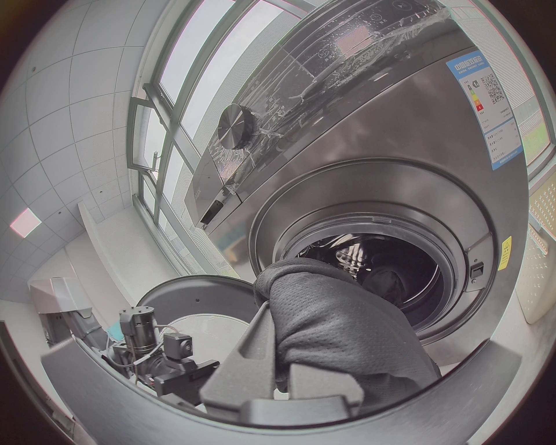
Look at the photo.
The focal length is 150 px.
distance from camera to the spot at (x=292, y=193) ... 19.5 cm
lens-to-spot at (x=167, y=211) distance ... 225.5 cm
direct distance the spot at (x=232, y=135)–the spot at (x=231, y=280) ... 28.5 cm
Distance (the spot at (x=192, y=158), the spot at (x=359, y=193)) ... 156.2 cm
